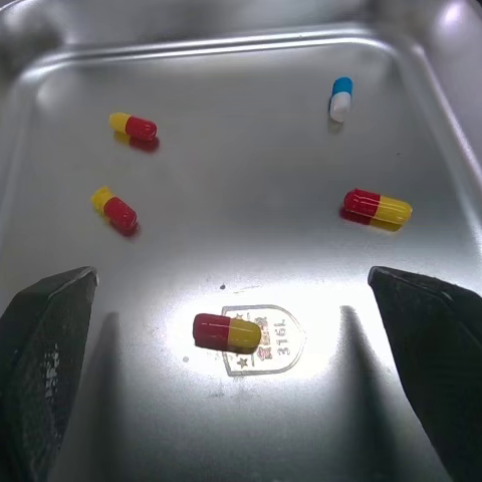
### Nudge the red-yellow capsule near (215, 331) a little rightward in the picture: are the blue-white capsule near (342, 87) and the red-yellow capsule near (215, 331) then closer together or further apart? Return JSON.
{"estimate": "closer together"}

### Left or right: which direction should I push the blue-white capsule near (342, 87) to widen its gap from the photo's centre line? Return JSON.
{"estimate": "right"}

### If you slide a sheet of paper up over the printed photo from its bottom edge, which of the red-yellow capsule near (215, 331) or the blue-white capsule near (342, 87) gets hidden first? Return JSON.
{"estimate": "the red-yellow capsule"}

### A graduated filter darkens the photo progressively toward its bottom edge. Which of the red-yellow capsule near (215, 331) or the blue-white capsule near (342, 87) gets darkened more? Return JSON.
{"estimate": "the red-yellow capsule"}

